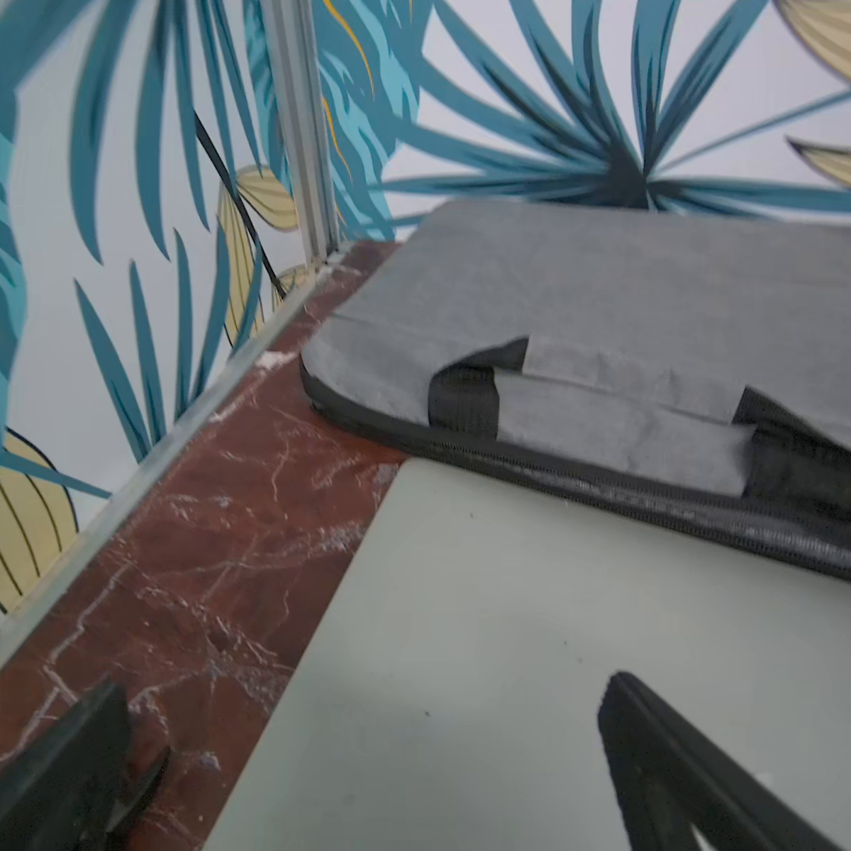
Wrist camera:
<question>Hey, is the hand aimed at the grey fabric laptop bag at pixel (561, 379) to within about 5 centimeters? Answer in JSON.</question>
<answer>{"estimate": false}</answer>
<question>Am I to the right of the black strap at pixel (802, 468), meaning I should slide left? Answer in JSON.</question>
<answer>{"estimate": false}</answer>
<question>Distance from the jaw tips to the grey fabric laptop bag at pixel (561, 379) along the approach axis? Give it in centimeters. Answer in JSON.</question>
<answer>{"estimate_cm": 18.6}</answer>
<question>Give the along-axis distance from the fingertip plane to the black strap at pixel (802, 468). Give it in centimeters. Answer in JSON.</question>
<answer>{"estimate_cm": 11.0}</answer>
